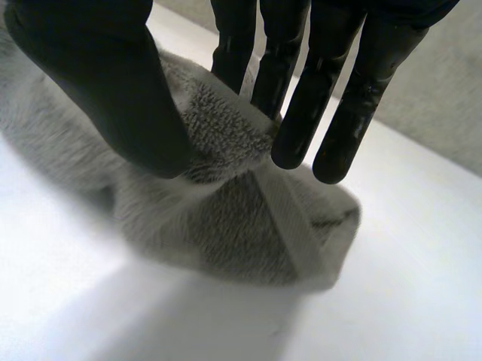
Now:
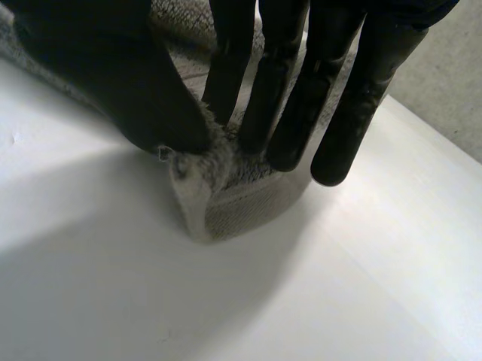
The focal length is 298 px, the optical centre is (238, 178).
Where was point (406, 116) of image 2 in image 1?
[402, 146]
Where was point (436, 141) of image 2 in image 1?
[437, 169]
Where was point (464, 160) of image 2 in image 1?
[469, 183]
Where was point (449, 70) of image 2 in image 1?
[436, 94]
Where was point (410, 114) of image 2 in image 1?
[406, 142]
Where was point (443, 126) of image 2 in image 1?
[442, 148]
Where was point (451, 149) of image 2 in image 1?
[454, 173]
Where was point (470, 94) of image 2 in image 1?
[462, 114]
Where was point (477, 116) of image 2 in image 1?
[474, 135]
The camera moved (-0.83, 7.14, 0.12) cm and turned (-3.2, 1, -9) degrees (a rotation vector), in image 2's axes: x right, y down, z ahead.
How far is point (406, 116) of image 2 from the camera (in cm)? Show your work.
In image 1: (402, 146)
Lens distortion: small
Corrected for the turn = (402, 146) rotated by (3.2, -1, 9) degrees = (400, 155)
Shift in y = 155 − 116 = 39 px
Pixels from centre = 155 − 178 = -23 px
Depth = (focal length × move down − pixels from centre × move ahead) / shift = (298 × 7.14 − (-23) × 0.12) / 39 = (2127.72 − (-2.76)) / 39 = 2130.48 / 39 = 54.6 cm
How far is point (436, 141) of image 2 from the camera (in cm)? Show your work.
In image 1: (437, 169)
Lens distortion: small
Corrected for the turn = (437, 169) rotated by (3.2, -1, 9) degrees = (430, 183)
Shift in y = 183 − 141 = 42 px
Pixels from centre = 183 − 178 = 5 px
Depth = (focal length × move down − pixels from centre × move ahead) / shift = (298 × 7.14 − 5 × 0.12) / 42 = (2127.72 − 0.6) / 42 = 2127.12 / 42 = 50.6 cm
